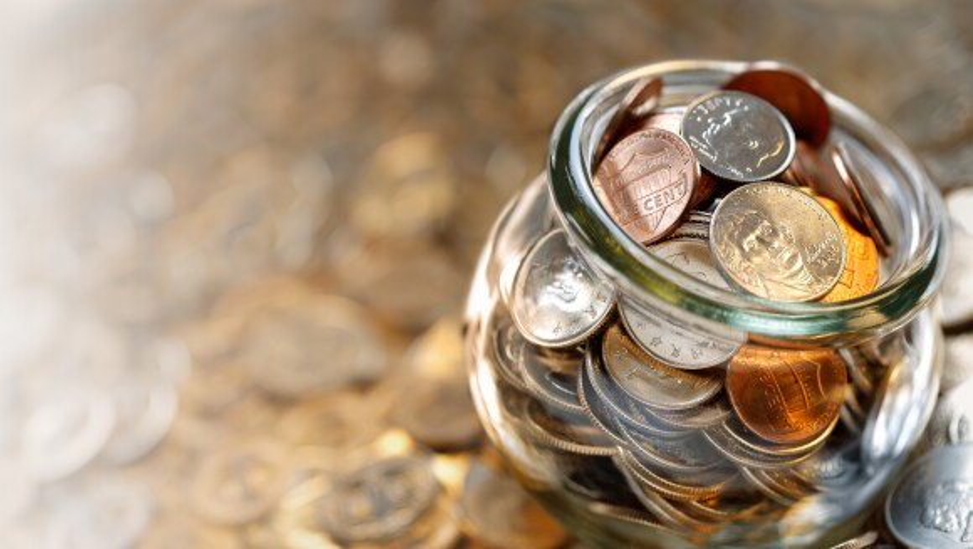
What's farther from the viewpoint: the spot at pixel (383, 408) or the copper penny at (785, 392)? The spot at pixel (383, 408).
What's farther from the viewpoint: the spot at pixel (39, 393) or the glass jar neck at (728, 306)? The spot at pixel (39, 393).
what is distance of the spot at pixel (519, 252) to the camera 33.1 cm.
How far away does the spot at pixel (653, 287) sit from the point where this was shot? 29.5 cm.
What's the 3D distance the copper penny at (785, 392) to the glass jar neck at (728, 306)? 2.1 cm.
